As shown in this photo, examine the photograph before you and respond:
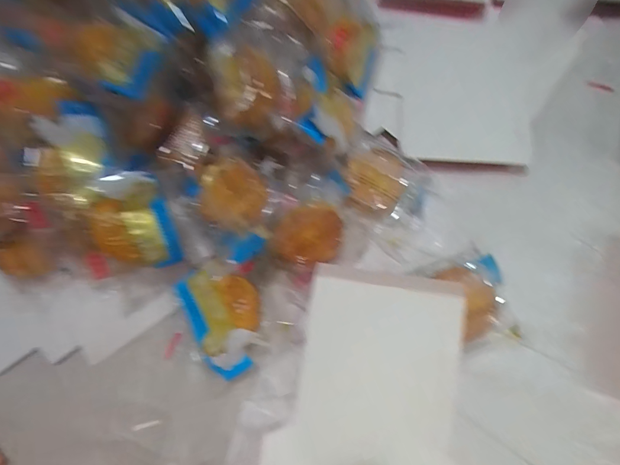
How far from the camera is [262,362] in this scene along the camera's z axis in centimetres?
31.8

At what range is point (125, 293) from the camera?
348mm

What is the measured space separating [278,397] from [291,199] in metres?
0.182

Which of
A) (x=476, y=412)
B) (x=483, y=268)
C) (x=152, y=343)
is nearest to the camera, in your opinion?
(x=476, y=412)

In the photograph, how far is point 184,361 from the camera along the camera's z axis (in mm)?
331

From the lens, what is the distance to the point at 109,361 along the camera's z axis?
335mm

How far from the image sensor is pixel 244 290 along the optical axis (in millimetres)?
315

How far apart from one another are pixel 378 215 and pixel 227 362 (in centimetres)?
19.4

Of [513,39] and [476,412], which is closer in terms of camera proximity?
[476,412]

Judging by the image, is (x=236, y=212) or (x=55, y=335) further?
(x=55, y=335)

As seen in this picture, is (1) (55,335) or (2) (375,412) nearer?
(2) (375,412)

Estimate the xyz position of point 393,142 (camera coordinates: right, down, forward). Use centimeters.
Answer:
(8.9, -9.6, 35.8)

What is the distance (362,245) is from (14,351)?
14.76 inches

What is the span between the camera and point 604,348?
0.281 m

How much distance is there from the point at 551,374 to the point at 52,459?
44.9cm

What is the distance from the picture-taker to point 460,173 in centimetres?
33.8

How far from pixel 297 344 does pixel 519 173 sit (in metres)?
0.274

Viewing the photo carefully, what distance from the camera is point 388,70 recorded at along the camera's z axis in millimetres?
375

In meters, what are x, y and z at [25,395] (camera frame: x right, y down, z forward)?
(-0.284, 0.163, 0.336)

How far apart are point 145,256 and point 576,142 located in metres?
0.433

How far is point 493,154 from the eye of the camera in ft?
1.106

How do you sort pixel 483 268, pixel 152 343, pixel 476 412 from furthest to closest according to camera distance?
pixel 152 343 > pixel 483 268 > pixel 476 412

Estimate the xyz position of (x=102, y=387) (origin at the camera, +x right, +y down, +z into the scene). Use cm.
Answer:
(-20.2, 15.0, 32.8)
